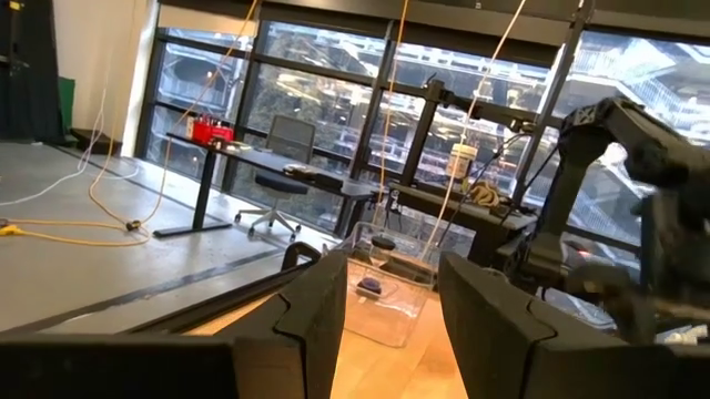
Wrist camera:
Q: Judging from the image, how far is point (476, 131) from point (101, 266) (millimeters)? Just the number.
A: 2900
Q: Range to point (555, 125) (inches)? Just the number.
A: 117.6
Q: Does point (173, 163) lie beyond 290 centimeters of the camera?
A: Yes
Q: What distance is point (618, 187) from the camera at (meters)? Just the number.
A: 2.979
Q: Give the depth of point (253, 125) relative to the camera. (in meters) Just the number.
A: 4.128
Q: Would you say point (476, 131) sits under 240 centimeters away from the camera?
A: No
